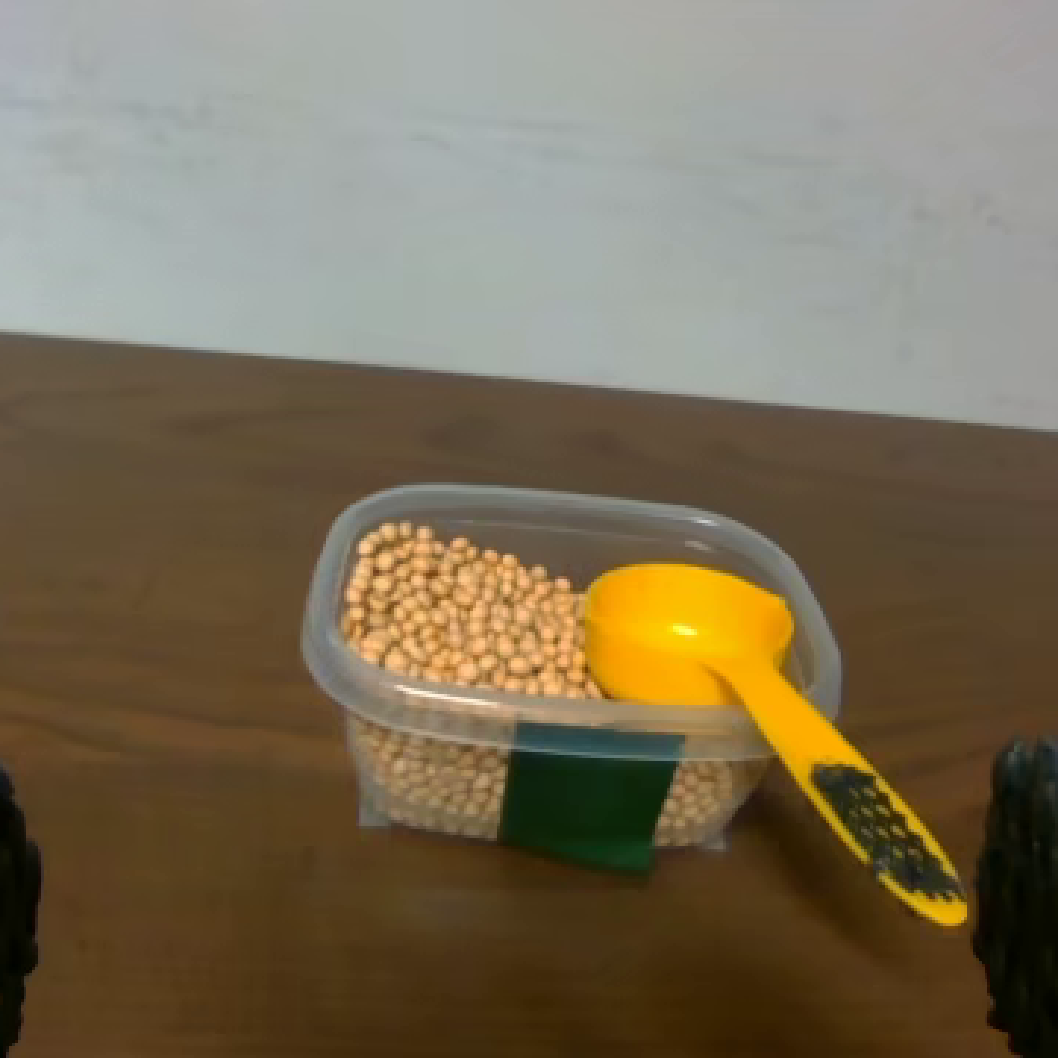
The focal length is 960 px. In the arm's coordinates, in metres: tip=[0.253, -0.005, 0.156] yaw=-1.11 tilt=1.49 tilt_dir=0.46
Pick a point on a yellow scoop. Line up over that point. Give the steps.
Yellow scoop: at (689, 630)
Going straight down, the gripper lands: below the picture
Error right in the picture ≈ 0.069 m
Error up in the picture ≈ 0.181 m
Picture right, in the arm's axes = (cos(yaw), sin(yaw)) = (cos(-1.11), sin(-1.11)) = (0.445, -0.896)
Picture up, in the arm's axes = (-sin(yaw), cos(yaw)) = (0.896, 0.445)
Move = error right · picture right + error up · picture up = 0.069 · (0.445, -0.896) + 0.181 · (0.896, 0.445) = (0.193, 0.019) m
Target = tip + move = (0.253, -0.005) + (0.193, 0.019) = (0.446, 0.014) m
Distance to move = √(0.193² + 0.019²) = 0.194 m
Lined up before moving (within 0.02 m)? 0.194 ≥ 0.02, so no
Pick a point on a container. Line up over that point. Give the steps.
Container: at (433, 733)
Going straight down, the gripper lands: below the picture
Error right in the picture ≈ -0.008 m
Error up in the picture ≈ 0.130 m
Picture right, in the arm's axes = (cos(yaw), sin(yaw)) = (cos(-1.11), sin(-1.11)) = (0.445, -0.896)
Picture up, in the arm's axes = (-sin(yaw), cos(yaw)) = (0.896, 0.445)
Move = error right · picture right + error up · picture up = -0.008 · (0.445, -0.896) + 0.130 · (0.896, 0.445) = (0.113, 0.065) m
Target = tip + move = (0.253, -0.005) + (0.113, 0.065) = (0.366, 0.060) m
Distance to move = √(0.113² + 0.065²) = 0.130 m
Lined up before moving (within 0.02 m)? 0.130 ≥ 0.02, so no
